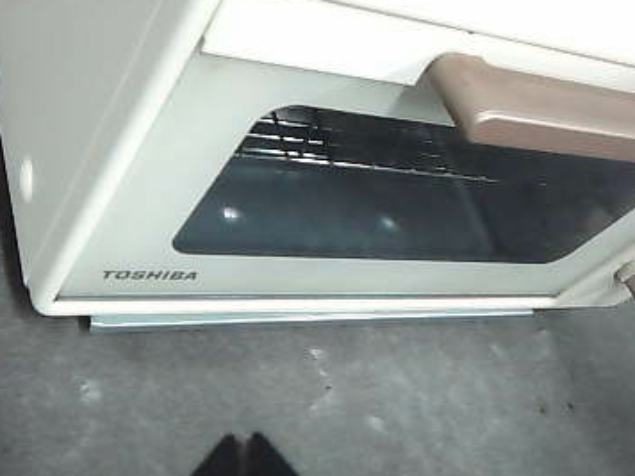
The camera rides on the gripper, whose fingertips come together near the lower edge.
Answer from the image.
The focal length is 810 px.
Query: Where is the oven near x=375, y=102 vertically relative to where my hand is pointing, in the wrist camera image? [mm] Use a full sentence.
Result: To bring the jaws onto the oven near x=375, y=102 vertically in the wrist view, the gripper should travel 29 millimeters up.
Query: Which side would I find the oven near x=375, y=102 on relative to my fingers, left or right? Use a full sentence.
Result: Relative to the gripper, the oven near x=375, y=102 is on the right.
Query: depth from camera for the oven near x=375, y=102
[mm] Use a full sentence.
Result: In this image, the depth of the oven near x=375, y=102 is roughly 255 millimeters.
